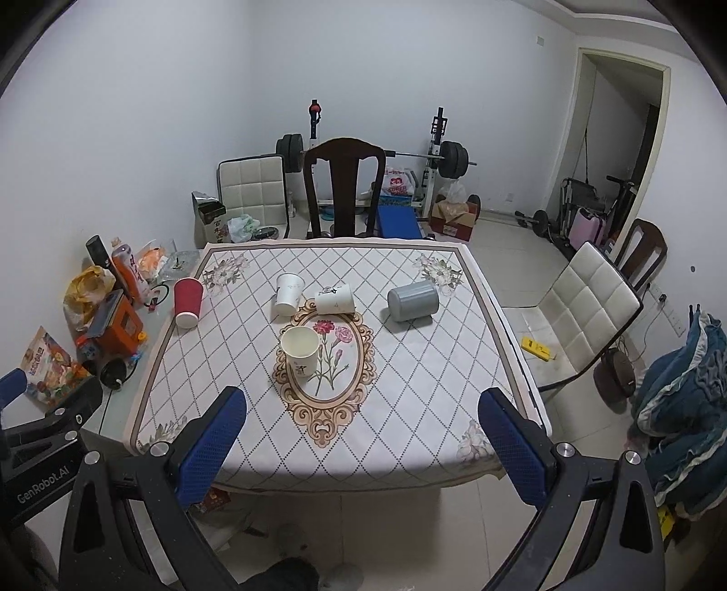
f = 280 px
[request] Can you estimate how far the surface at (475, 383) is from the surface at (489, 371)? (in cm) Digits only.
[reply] 5.5
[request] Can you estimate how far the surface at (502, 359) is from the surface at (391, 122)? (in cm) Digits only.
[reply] 226.3
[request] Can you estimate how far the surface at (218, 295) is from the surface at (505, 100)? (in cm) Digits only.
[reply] 284.9
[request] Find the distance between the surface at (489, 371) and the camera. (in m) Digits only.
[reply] 0.599
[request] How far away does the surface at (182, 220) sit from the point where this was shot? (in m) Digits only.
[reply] 1.103
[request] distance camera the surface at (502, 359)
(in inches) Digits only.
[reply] 24.6
